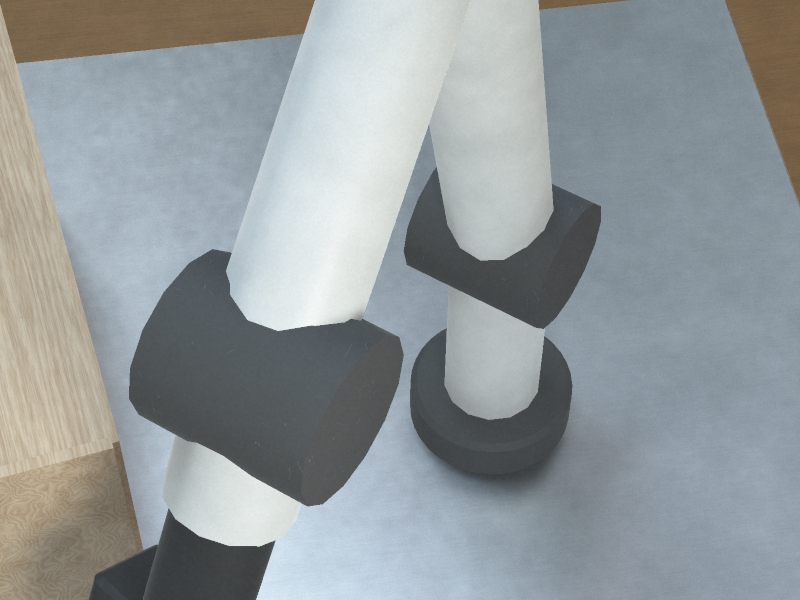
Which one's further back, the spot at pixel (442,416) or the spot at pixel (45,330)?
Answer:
spot at pixel (442,416)
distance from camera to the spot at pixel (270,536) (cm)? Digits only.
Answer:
79.9
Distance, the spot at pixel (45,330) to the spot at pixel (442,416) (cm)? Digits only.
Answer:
33.0
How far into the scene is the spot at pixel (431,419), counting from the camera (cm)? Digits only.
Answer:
117.2
